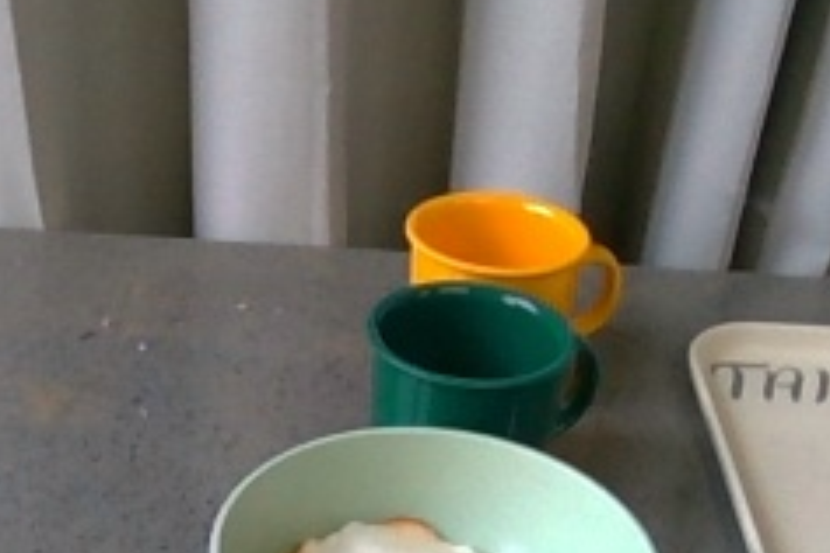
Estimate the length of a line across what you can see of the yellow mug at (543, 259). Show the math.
Actual size ≈ 10.1 cm
Edge pixels: (407, 219), (622, 283)
Apparent size = √((622 - 407)² + (283 - 219)²) = 224 px
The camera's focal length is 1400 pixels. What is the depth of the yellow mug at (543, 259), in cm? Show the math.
Depth = focal length · actual size / apparent size = 1400 · 10.1 / 224 = 63.1 cm
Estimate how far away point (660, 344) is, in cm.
63.4
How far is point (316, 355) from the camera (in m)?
0.62
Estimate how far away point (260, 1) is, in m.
0.64
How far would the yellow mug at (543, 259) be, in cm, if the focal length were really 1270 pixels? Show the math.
Depth = focal length · actual size / apparent size = 1270 · 10.1 / 224 = 57.3 cm
